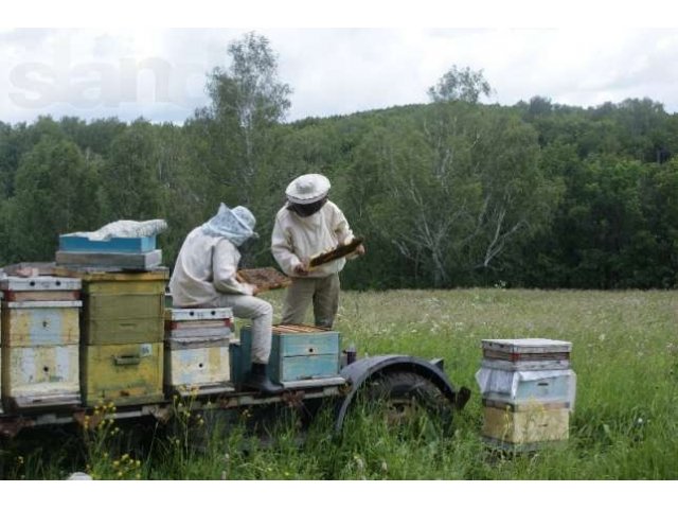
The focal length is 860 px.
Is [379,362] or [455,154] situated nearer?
[379,362]

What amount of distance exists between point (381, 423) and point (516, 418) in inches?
41.0

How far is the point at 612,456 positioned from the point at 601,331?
7.53 metres

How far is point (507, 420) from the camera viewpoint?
6531 millimetres

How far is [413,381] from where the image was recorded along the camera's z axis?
22.2ft

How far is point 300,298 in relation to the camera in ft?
25.1

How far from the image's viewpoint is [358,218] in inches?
1986

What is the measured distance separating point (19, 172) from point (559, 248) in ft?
112

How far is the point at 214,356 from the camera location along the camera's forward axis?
18.8ft

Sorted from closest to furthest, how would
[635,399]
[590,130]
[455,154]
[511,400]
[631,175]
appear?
[511,400]
[635,399]
[455,154]
[631,175]
[590,130]

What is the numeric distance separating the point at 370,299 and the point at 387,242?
25226 millimetres

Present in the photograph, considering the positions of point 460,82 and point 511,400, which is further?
point 460,82

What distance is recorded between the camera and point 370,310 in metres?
20.1

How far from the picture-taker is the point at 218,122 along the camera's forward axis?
1473 inches

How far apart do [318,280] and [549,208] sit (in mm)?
41258

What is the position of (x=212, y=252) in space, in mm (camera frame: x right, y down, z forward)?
(-889, -11, 6051)

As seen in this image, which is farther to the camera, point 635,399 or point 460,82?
point 460,82

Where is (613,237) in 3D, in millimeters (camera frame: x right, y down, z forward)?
(18110, -1152, 56781)

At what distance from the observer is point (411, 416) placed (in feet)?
21.9

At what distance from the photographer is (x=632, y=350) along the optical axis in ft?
36.6

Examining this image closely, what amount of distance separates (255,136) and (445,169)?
41.0 ft

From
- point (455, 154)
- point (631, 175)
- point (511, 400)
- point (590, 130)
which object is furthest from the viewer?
point (590, 130)

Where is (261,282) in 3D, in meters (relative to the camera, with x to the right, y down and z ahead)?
(-0.57, 0.21, 6.33)
